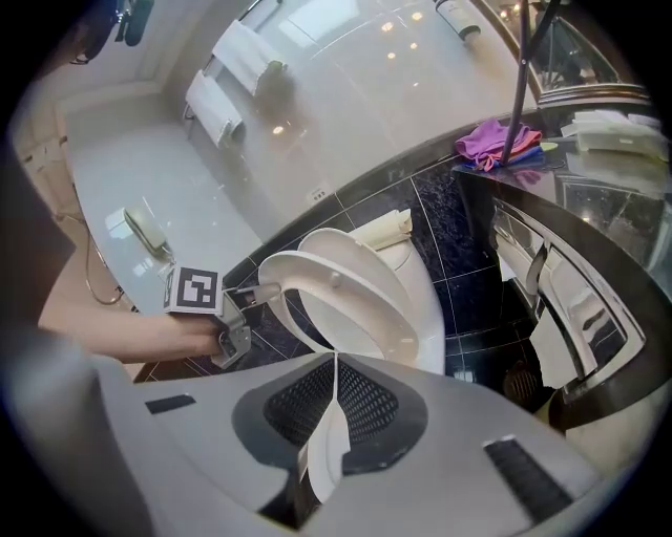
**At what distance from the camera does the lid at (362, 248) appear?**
35.9 cm

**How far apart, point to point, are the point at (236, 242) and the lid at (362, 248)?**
58.9 cm

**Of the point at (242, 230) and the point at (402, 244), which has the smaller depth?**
the point at (402, 244)

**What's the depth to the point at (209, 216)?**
55.4 cm

